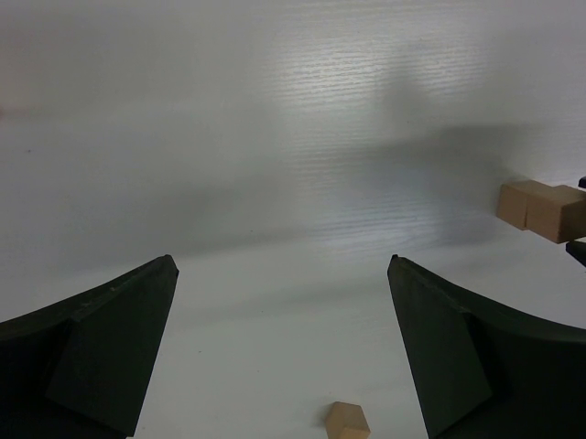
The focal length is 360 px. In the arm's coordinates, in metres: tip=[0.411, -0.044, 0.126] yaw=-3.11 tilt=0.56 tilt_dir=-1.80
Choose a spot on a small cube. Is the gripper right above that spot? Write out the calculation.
Small cube: at (348, 421)
Going straight down, the gripper lands at: (259, 193)
Error right in the picture ≈ 0.073 m
Error up in the picture ≈ -0.223 m
Picture right, in the arm's axes = (cos(yaw), sin(yaw)) = (cos(-3.11), sin(-3.11)) = (-1.000, -0.032)
Picture up, in the arm's axes = (-sin(yaw), cos(yaw)) = (0.032, -1.000)
Move = error right * picture right + error up * picture up = 0.073 * (-1.000, -0.032) + (-0.223) * (0.032, -1.000) = (-0.080, 0.221) m
New position = tip + move = (0.411, -0.044) + (-0.080, 0.221) = (0.331, 0.177) m
Length of the move = sqrt((-0.080)^2 + 0.221^2) = 0.235 m
Lined up (within 0.02 m)? 0.235 >= 0.02, so no
